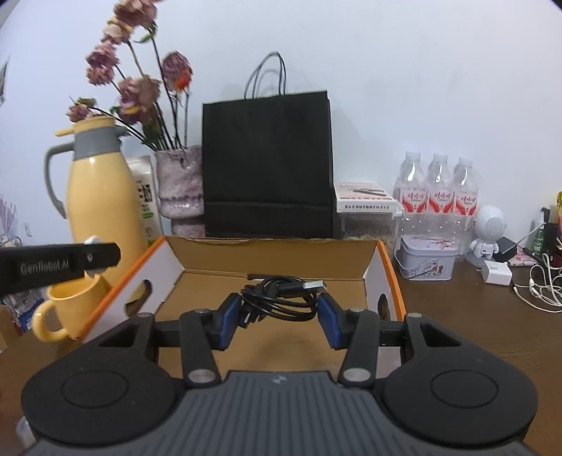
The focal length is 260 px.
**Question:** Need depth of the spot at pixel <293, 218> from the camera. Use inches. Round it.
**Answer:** 19

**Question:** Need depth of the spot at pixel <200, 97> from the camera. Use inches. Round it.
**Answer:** 22

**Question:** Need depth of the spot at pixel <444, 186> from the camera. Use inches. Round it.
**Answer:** 18

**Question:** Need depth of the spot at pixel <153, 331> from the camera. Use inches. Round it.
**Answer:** 3

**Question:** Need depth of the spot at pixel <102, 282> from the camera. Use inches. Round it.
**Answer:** 13

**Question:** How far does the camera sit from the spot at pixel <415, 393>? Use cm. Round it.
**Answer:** 4

